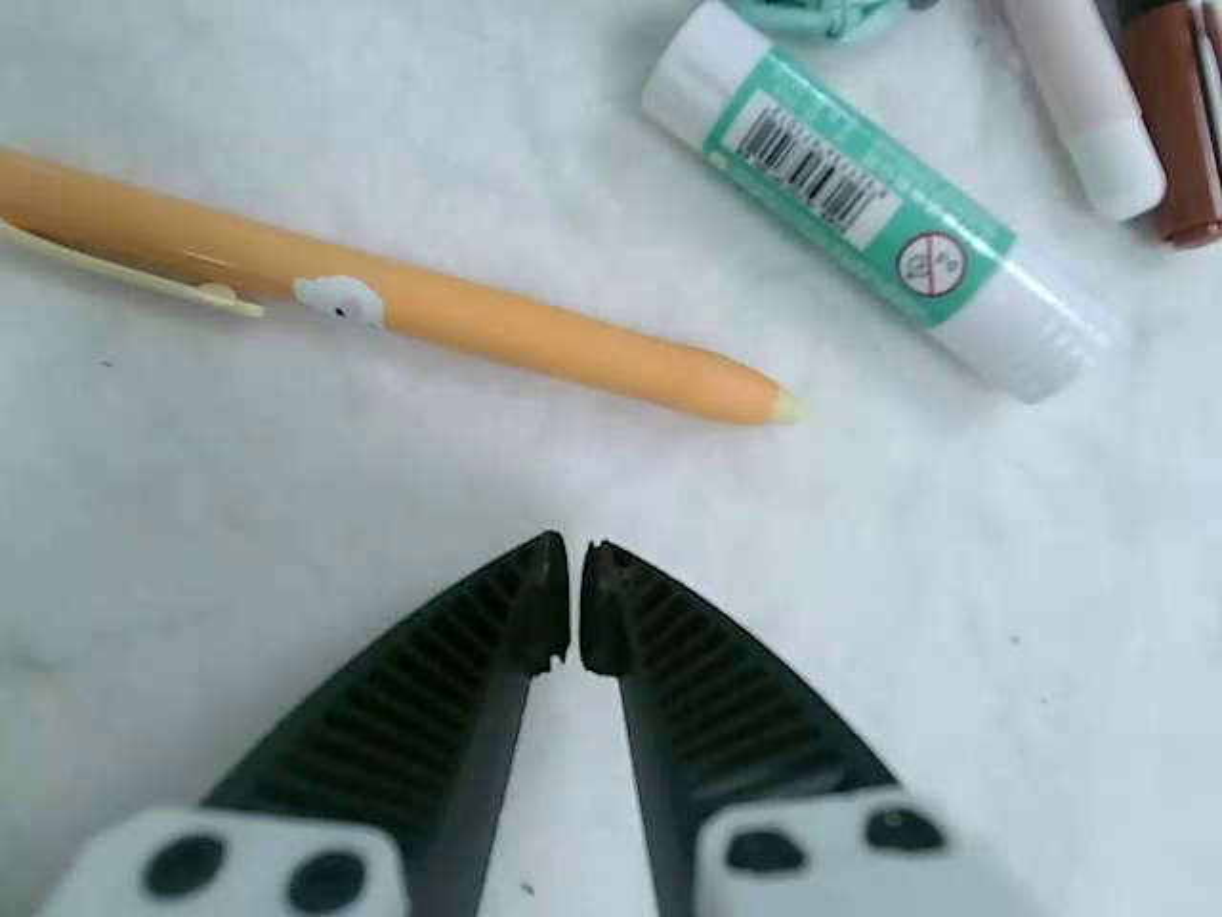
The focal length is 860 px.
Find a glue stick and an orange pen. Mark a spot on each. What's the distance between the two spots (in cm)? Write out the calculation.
Glue stick: pixel (879, 201), depth ≈ 14.1 cm
Orange pen: pixel (384, 287), depth ≈ 13.1 cm
Offset across the image ≈ 7.9 cm
Depth offset = 14.1 − 13.1 = 1.0 cm
Total distance = √(offset across the image² + depth offset²) = √(7.9² + 1.0²) = 8.0 cm
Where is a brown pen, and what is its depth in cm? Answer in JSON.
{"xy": [1169, 134], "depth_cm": 15.5}
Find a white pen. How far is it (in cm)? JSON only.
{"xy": [1079, 98], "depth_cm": 15.2}
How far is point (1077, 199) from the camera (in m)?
0.165
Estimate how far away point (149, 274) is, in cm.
13.3
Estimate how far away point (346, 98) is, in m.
0.146
